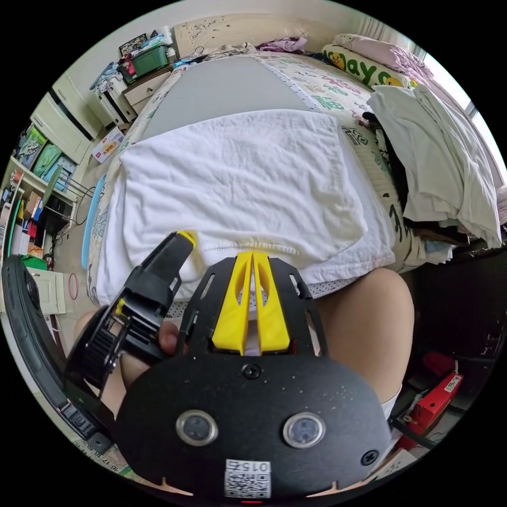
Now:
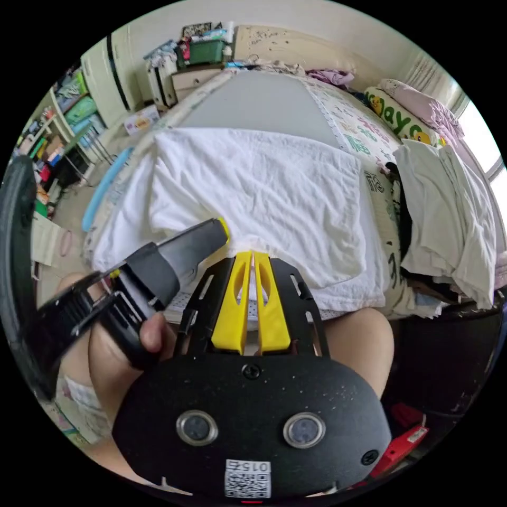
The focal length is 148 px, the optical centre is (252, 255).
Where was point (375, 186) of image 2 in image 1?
[357, 139]
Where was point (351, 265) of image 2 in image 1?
[351, 230]
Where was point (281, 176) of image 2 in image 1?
[254, 155]
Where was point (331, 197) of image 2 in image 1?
[313, 162]
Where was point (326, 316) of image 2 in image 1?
[337, 286]
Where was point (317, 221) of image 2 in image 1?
[304, 191]
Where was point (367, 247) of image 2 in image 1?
[364, 205]
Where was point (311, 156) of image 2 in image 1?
[281, 126]
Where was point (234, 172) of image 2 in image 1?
[204, 166]
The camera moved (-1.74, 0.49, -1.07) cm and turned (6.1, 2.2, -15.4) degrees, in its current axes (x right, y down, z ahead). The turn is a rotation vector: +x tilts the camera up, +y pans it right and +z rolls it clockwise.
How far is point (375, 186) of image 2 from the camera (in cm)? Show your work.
In image 1: (357, 139)
Lens distortion: too large to triangulate
Estimated depth ≈ 31.7 cm
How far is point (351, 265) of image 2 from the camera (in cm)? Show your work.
In image 1: (351, 230)
Lens distortion: too large to triangulate
Estimated depth ≈ 19.2 cm
